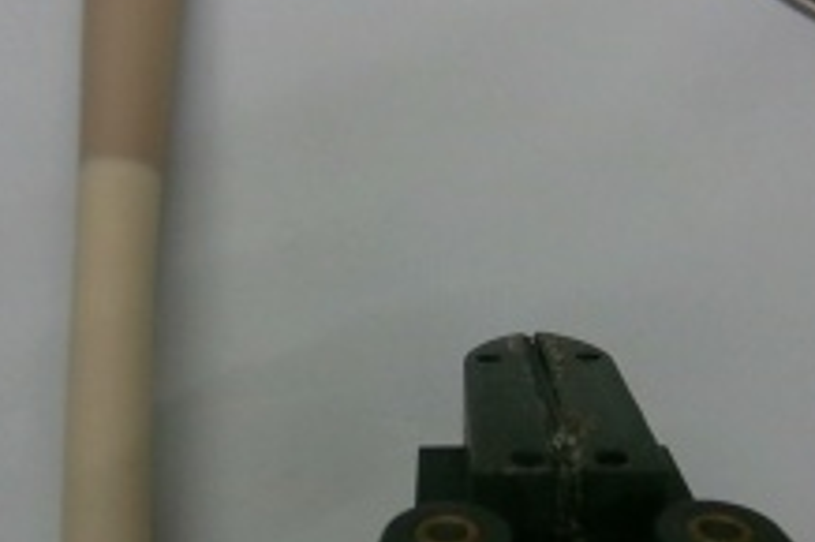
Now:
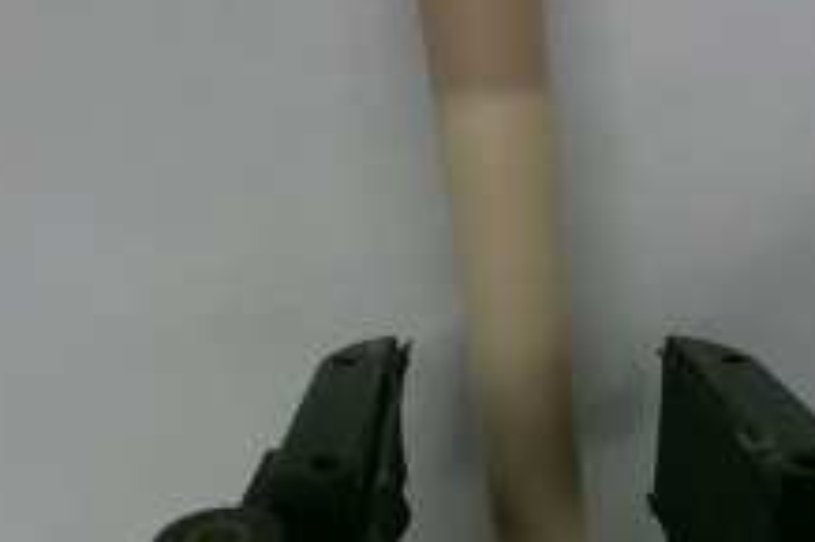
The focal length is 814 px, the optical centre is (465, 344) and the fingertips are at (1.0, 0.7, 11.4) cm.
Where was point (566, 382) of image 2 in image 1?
[161, 419]
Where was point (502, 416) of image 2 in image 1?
[86, 470]
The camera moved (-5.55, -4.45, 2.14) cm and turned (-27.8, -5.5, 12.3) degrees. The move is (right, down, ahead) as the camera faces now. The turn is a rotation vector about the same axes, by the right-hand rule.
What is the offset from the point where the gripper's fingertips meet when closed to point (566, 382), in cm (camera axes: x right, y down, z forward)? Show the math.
In image 1: (161, 419)
Lens distortion: small
Without the rotation = (161, 419) rotated by (27.8, 5.5, -12.3) degrees = (213, 73)
Disparity in x = 213 - 566 = -353 px
Pixels from centre = 213 - 465 = -252 px
Depth = (focal length * move right - pixels from centre * move ahead) / disparity = (814 * (-5.55) - (-252) * 2.14) / (-353) = (-4517.7 - (-539.28)) / (-353) = -3978.42 / (-353) = 11.3 cm
Right of the camera = (x - centre x) * depth / focal length = (566 - 465) * 11.3 / 814 = 1.4 cm
Down from the camera = (y - centre y) * depth / focal length = (382 - 344) * 11.3 / 814 = 0.5 cm
From the fingertips = (right, down, depth) - fingertips = (1.4, 0.5, 11.3) - (1.0, 0.7, 11.4) = (0.4, -0.2, -0.1) cm
Is that point where the fingertips would close? yes
